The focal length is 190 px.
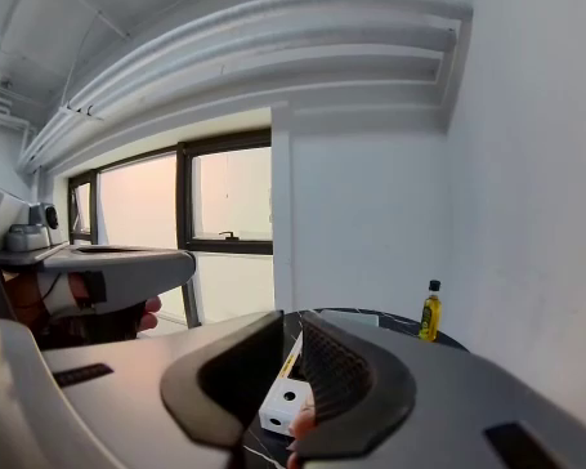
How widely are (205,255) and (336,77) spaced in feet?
5.68

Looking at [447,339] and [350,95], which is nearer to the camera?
[447,339]

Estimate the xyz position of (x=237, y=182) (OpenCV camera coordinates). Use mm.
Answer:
(-451, -419, 1509)

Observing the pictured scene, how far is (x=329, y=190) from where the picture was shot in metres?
1.08

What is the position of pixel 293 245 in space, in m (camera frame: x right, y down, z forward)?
(0.000, 0.065, 1.154)

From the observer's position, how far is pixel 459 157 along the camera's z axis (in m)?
0.80

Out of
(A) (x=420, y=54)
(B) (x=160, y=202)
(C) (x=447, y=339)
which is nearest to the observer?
(C) (x=447, y=339)

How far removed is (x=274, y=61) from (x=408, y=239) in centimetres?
131.3

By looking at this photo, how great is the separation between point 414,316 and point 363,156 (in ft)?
3.31

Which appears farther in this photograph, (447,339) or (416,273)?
(416,273)

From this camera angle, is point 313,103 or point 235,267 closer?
point 313,103

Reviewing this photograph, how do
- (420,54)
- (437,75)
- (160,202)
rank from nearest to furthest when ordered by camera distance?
(420,54), (437,75), (160,202)

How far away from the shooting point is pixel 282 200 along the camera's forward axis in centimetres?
111.9

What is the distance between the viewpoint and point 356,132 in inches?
39.89

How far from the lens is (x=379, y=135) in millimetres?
986

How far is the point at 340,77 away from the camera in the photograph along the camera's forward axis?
0.98 metres

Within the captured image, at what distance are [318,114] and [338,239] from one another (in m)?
0.77

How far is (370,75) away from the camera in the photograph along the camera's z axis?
943 millimetres

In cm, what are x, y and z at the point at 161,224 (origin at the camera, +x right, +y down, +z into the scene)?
(-129.6, -7.8, 171.8)

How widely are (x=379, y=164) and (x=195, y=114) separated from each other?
4.338ft

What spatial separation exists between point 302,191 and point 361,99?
0.68 metres

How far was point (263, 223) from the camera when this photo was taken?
4.945ft

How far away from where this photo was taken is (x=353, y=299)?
1108mm
